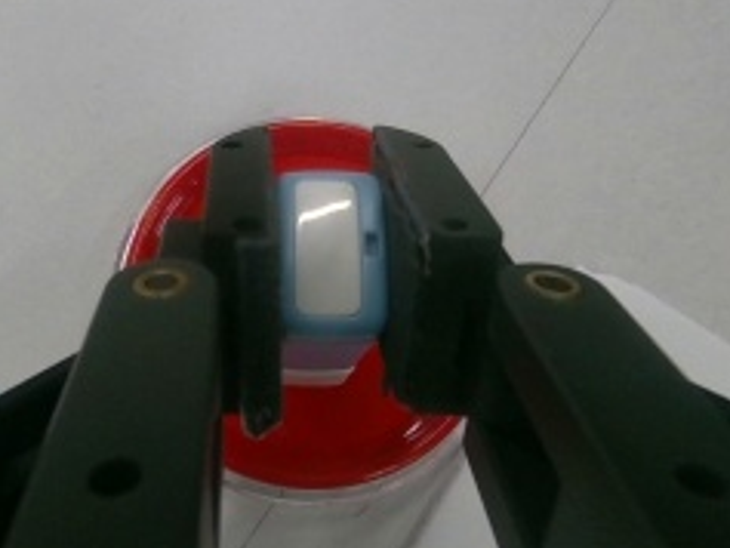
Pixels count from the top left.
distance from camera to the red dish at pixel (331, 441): 12.7cm.
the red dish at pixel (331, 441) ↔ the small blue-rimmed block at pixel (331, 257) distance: 4.3cm.
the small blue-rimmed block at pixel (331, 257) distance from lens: 10.0cm.
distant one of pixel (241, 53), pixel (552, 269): Pixel (241, 53).
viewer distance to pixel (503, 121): 16.7cm.
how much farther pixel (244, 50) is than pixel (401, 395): 6.4cm.
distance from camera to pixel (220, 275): 8.5cm.
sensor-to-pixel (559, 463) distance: 6.7cm.
